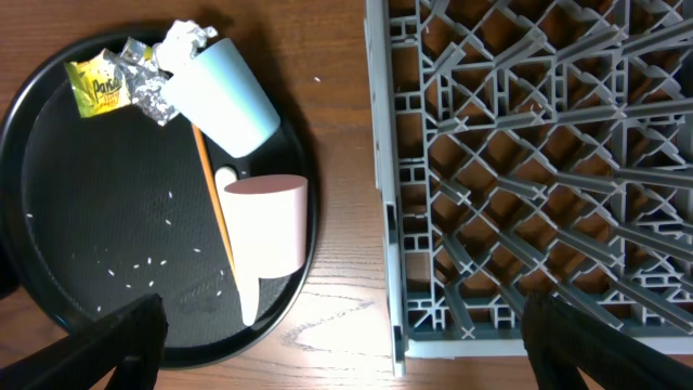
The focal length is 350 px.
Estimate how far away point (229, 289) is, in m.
0.387
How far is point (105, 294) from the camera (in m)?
0.406
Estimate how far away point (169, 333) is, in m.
0.403
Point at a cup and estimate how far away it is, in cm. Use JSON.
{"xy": [214, 92], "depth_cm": 29.4}
